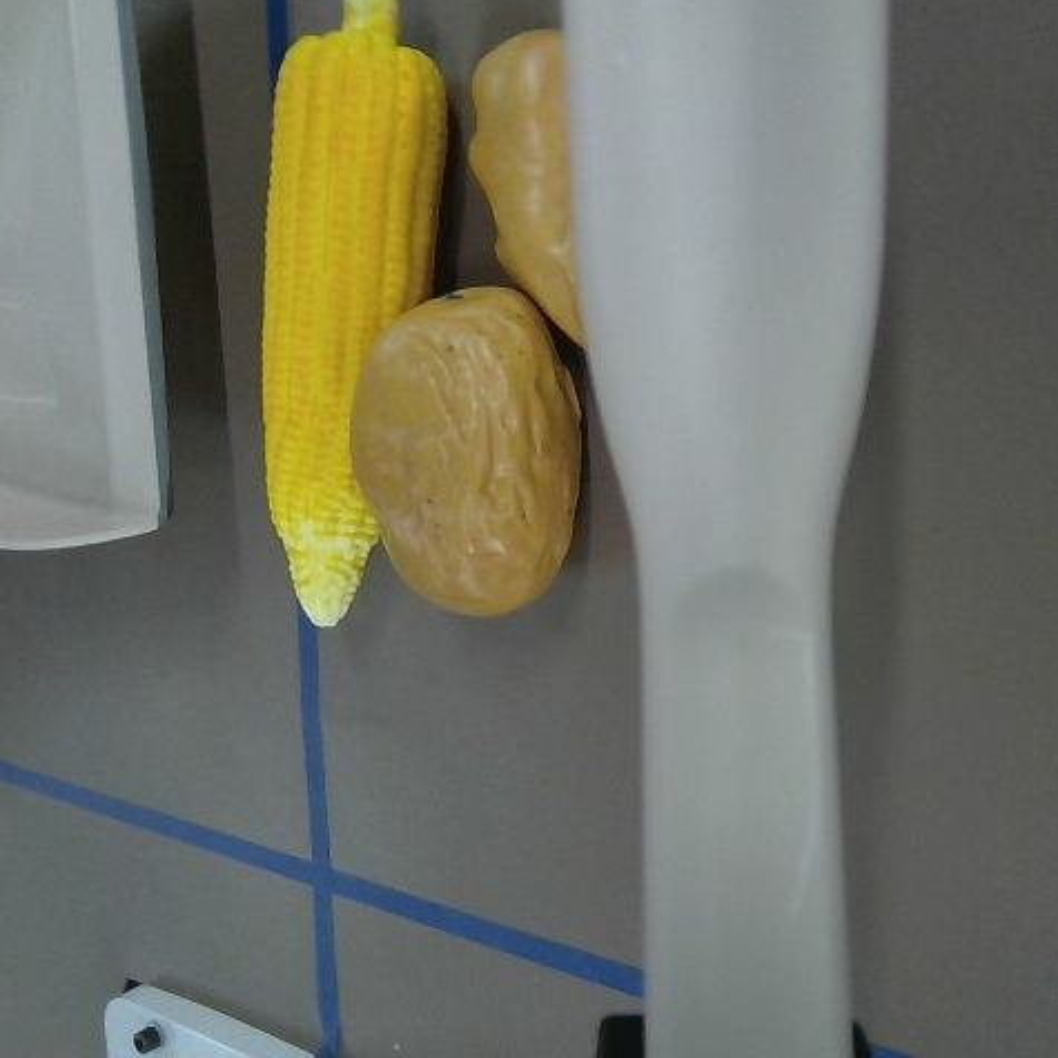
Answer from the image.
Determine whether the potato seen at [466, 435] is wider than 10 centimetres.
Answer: no
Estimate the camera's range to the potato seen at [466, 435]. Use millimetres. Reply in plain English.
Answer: The z-distance from the camera to the potato seen at [466, 435] is 272 millimetres.
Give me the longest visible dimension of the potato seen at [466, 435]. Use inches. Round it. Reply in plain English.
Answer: In the real world, the longest dimension of the potato seen at [466, 435] is about 4 inches.
